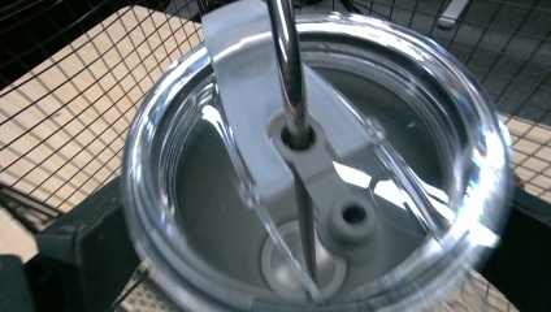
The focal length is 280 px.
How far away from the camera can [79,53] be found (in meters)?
0.405

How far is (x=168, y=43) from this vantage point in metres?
0.396

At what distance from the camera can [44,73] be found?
0.385 meters

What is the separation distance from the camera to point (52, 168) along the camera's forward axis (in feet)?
0.999

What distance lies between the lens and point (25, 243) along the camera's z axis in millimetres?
251

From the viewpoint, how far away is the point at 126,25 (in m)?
0.432

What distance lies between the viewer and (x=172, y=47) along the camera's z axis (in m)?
0.393
